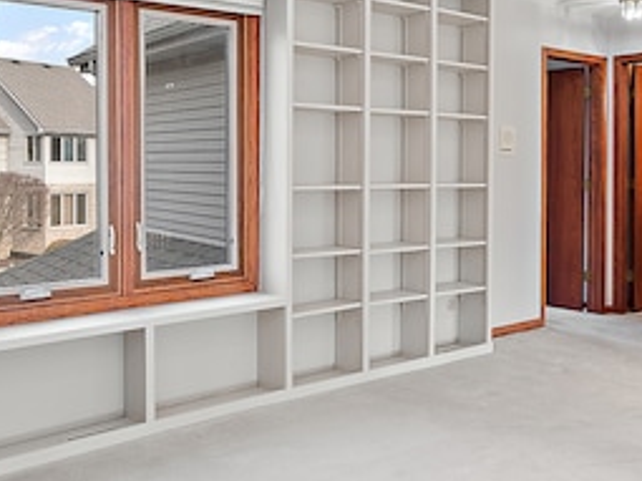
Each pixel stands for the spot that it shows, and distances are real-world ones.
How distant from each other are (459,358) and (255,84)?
2103mm

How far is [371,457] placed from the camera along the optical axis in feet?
11.4

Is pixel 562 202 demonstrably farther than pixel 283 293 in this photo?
Yes

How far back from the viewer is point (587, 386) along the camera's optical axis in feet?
14.8

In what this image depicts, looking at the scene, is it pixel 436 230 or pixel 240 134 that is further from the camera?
pixel 436 230

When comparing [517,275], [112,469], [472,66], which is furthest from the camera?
[517,275]

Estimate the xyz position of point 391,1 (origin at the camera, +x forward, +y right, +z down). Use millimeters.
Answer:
(4422, 389, -1330)

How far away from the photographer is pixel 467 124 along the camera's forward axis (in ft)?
16.9

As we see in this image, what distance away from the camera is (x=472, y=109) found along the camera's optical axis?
16.8 feet

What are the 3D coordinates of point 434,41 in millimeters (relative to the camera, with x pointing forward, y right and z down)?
(4624, 649, -1151)

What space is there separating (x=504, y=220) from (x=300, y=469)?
2.83 m

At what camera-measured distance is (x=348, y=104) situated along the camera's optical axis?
14.7 ft

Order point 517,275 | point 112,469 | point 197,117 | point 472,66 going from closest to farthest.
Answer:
point 112,469, point 197,117, point 472,66, point 517,275

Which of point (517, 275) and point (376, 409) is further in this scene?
point (517, 275)

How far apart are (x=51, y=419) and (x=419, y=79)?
2.76m

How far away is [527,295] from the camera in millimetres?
5881

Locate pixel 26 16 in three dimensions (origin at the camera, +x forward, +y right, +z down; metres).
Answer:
(3.41, -1.28, -0.97)

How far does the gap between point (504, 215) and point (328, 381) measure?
192 centimetres

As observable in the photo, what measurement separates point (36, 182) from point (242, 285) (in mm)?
1223

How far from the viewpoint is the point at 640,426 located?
12.7 feet

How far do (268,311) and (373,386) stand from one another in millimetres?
737

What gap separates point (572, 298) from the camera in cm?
669

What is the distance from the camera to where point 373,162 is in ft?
15.6
